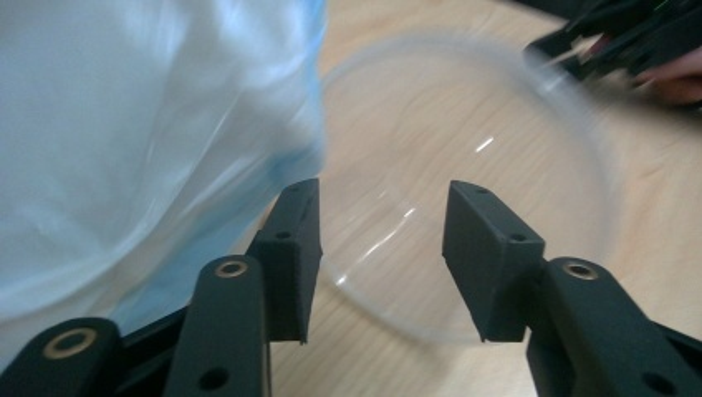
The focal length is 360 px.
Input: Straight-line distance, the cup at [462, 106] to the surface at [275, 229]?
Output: Around 0.279 meters.
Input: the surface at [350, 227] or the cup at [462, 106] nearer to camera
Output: The surface at [350, 227], I think.
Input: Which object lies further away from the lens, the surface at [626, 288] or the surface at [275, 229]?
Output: The farther one is the surface at [626, 288].
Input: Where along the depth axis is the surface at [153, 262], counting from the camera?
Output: Roughly 0.186 meters.
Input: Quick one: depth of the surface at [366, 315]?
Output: It's about 0.177 meters away.
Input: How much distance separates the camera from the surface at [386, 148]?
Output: Roughly 0.269 meters from the viewpoint.
